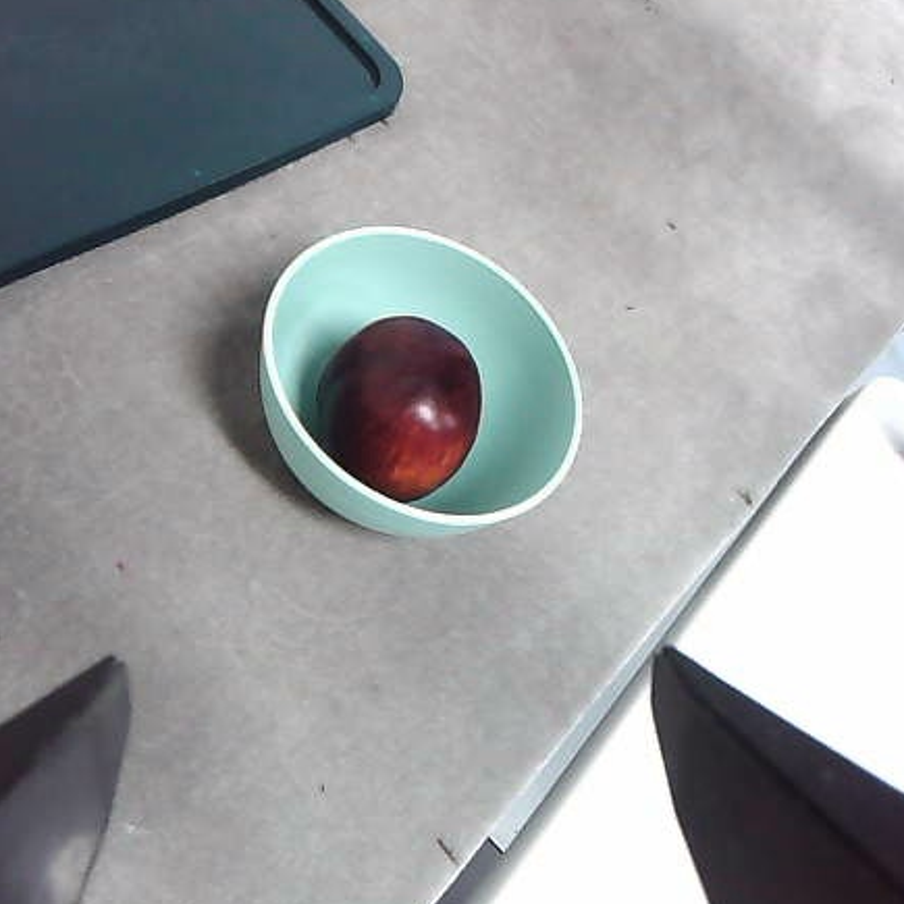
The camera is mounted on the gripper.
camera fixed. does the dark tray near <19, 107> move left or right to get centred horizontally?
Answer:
right
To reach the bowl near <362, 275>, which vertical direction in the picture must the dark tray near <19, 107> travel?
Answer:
down
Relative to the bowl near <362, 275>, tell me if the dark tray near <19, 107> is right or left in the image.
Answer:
left
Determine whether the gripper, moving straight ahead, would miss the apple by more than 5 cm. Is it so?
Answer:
No
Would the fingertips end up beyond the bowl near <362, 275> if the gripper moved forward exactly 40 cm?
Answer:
Yes
